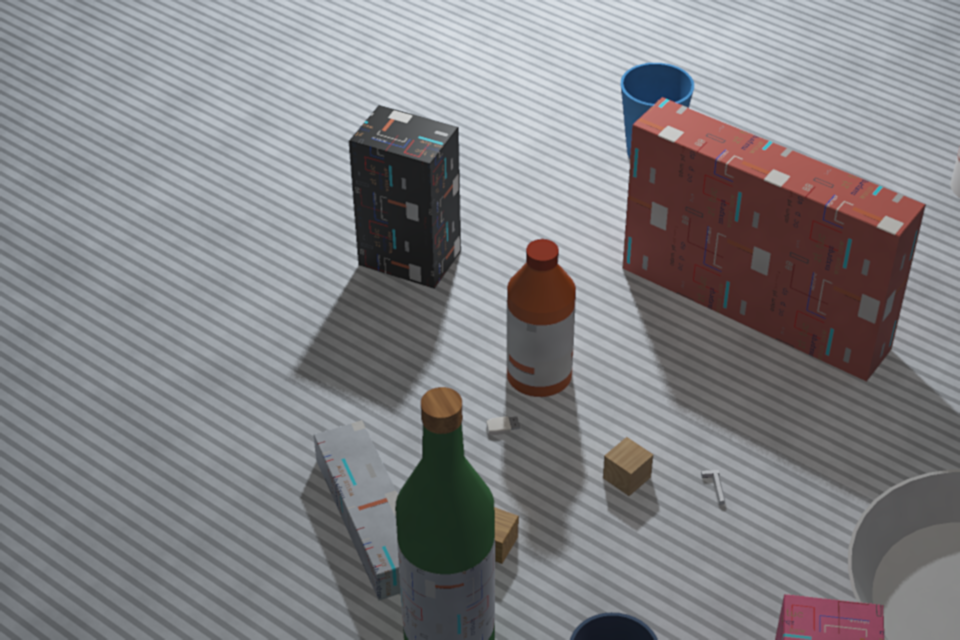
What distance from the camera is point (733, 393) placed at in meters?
1.592

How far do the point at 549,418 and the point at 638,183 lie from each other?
25.4 cm

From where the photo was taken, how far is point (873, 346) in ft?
5.143

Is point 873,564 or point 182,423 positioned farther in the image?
point 182,423

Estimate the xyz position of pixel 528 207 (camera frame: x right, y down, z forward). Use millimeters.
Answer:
(53, -123, 1794)

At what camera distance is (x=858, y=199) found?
1.507 meters

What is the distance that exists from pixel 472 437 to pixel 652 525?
0.635ft

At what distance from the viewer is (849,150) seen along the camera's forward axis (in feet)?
6.107

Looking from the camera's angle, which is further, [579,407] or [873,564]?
[579,407]

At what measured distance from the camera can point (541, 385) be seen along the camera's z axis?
1578mm

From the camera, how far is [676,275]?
5.500ft

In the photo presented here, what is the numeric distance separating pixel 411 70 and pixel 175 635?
833mm

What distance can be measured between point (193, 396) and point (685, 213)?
0.512m

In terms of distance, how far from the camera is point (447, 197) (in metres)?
1.656

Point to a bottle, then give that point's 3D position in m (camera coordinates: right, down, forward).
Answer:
(445, 533), at (-0.026, 0.159, 1.223)

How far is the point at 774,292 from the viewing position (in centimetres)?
160.6

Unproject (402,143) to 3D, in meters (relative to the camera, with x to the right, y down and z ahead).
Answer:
(-0.076, -0.172, 1.608)
